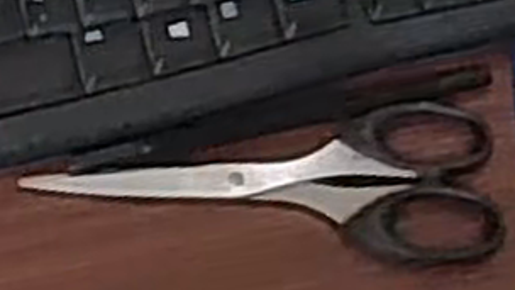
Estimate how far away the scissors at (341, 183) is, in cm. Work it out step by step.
Edge pixels: (22, 189), (485, 123)
Physical span across the line of sight ≈ 15.3 cm
Apparent span = √((485 − 22)² + (189 − 123)²) = 468 px
Focal length ≈ 1350 px
Depth = focal length × physical span ÷ apparent span = 1350 × 15.3 ÷ 468 = 44.1 cm
